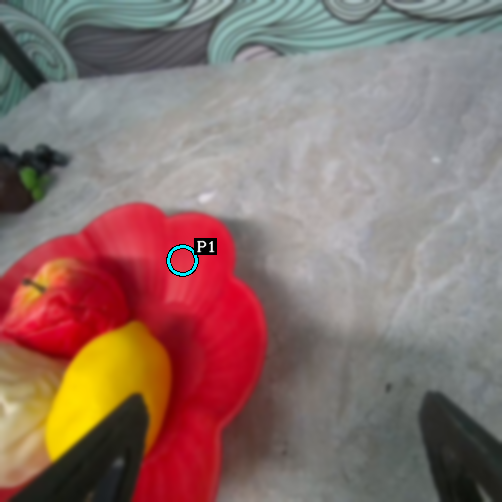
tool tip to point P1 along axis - 15.2 centimetres
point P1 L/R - left
